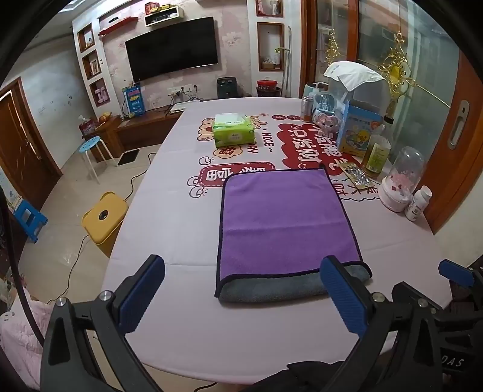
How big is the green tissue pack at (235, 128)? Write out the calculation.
Physical size ≈ 13.6 cm
Edges: (212, 131), (254, 126)
Size in pixels = √((254 − 212)² + (131 − 126)²) = 42 px
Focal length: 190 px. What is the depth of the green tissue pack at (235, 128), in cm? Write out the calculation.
Depth = focal length × physical size / size in pixels = 190 × 13.6 / 42 = 61.5 cm
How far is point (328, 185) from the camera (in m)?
0.460
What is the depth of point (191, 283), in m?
0.321
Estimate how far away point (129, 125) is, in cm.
188.5
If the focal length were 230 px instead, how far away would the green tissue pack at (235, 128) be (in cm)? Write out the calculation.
Depth = focal length × physical size / size in pixels = 230 × 13.6 / 42 = 74.5 cm
